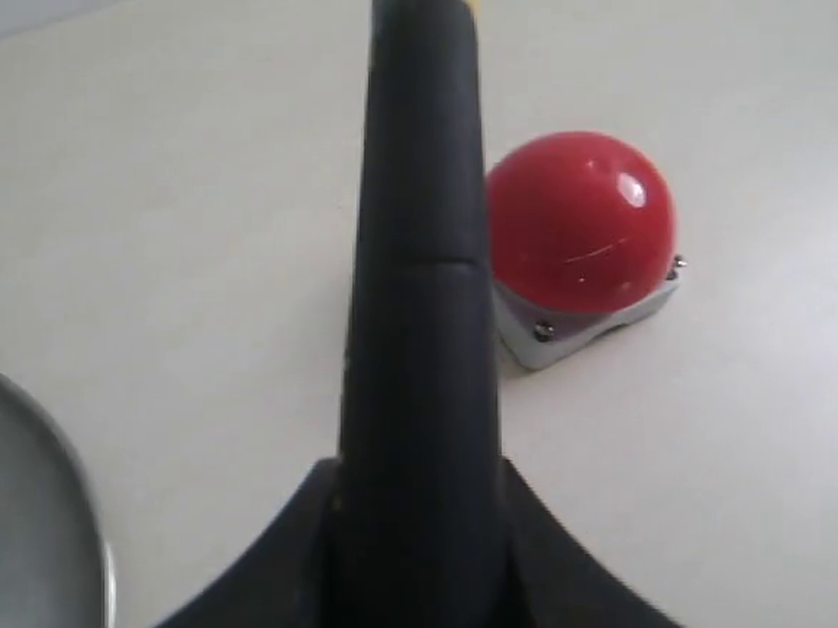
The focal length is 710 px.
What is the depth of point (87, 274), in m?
0.341
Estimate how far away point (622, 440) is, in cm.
31.4
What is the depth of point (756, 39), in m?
0.464
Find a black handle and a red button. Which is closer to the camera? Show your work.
Black handle: pixel (419, 290), depth ≈ 9.4 cm
Red button: pixel (579, 218), depth ≈ 29.4 cm
Depths: 9.4 < 29.4
Answer: black handle
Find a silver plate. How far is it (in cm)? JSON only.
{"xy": [21, 551], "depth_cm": 26.9}
